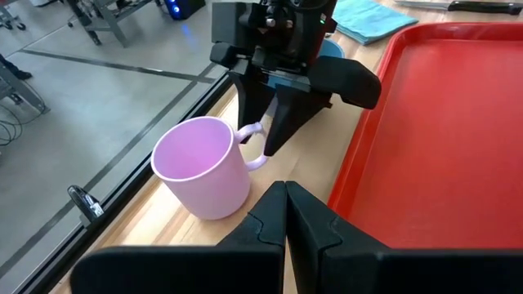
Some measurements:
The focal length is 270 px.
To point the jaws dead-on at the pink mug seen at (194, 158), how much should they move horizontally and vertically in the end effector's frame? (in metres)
Move 0.093 m to the left and 0.063 m down.
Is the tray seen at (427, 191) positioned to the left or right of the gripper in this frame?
That's right.
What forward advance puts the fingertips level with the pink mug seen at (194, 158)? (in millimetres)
198 mm or so.
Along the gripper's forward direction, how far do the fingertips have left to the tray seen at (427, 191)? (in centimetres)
14.9 cm ahead.
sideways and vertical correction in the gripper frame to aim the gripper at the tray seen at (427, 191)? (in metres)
The in-plane displacement from the gripper axis to the tray seen at (427, 191) amounts to 0.162 m to the right and 0.081 m down.
